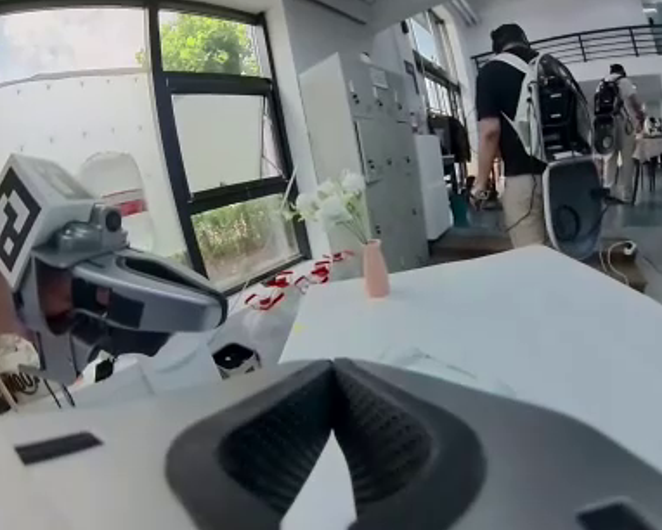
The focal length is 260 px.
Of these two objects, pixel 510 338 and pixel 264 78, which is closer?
pixel 510 338

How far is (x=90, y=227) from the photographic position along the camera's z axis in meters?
0.17

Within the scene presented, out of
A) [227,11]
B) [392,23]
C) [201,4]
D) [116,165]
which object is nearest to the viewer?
[116,165]

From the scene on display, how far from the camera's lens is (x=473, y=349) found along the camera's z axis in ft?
1.28

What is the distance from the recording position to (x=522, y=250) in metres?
0.67

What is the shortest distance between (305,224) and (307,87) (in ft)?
3.64

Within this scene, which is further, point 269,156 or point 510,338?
point 269,156

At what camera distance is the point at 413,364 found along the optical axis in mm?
353

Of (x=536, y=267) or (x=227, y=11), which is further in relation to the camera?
(x=227, y=11)

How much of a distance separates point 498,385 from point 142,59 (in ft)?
7.28

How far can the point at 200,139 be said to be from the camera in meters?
1.56

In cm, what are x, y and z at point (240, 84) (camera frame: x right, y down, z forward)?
(-70.6, -136.4, 163.3)

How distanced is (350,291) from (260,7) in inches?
95.42

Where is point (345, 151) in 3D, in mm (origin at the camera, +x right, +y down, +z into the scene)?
(100, -760, 1636)

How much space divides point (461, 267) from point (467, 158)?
3587 millimetres

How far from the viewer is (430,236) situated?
7.939ft

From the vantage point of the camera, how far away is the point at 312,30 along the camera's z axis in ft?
5.55

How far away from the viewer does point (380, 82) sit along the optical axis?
1.69 metres

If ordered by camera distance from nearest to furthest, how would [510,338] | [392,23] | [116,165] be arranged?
1. [510,338]
2. [116,165]
3. [392,23]

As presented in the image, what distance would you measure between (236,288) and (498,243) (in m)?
2.24

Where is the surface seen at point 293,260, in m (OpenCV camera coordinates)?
(-0.322, -0.035, 2.245)

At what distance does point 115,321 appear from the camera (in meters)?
0.16

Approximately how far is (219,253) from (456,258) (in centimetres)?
204.7
